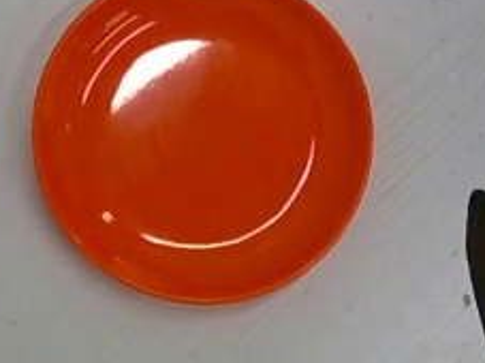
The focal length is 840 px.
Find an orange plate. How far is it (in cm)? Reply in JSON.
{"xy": [201, 131], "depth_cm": 37.7}
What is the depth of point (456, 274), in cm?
39.6
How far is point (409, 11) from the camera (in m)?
0.412
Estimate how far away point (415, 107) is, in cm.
40.5
